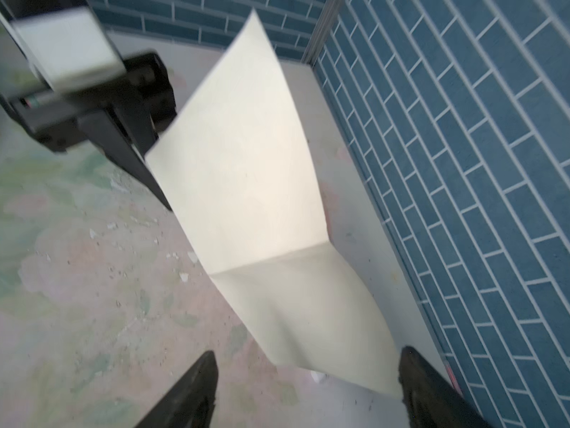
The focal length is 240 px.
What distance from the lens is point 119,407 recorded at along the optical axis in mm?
322

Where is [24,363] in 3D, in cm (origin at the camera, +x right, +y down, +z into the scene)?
(-31.3, 16.9, 31.3)

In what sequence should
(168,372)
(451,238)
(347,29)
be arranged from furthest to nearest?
1. (347,29)
2. (451,238)
3. (168,372)

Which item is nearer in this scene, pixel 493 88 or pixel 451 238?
pixel 493 88

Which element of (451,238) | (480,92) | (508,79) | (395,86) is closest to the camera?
(508,79)

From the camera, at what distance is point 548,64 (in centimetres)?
34.3

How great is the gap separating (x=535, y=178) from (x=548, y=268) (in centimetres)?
14.4

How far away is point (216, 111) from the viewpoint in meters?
0.117

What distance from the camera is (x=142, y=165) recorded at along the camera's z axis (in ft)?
0.645

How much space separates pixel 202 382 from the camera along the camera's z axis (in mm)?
80

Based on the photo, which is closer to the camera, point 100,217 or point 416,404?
point 416,404

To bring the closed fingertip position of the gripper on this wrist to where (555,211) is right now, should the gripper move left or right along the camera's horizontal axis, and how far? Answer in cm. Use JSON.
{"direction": "right", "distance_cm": 42.9}

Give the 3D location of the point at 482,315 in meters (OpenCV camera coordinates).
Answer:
(0.418, 0.200, 0.464)

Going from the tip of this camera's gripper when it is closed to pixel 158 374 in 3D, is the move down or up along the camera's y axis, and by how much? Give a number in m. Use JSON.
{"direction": "down", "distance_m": 0.158}

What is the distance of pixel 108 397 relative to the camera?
323mm

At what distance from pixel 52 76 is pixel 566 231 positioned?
1.988 ft

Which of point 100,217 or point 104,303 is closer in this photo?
point 104,303

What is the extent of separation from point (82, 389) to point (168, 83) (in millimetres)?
362

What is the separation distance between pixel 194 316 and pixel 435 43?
26.19 inches

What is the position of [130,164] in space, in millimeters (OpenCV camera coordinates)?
(-115, -34, 193)

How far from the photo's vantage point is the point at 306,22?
0.727m

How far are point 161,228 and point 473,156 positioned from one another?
0.591 metres

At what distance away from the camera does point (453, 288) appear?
0.511 m

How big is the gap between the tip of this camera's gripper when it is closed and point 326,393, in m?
0.409

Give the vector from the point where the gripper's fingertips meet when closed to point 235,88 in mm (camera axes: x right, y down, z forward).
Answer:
(-27, -102, 11)

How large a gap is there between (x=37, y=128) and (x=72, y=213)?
27.7 cm

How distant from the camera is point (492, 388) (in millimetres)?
464
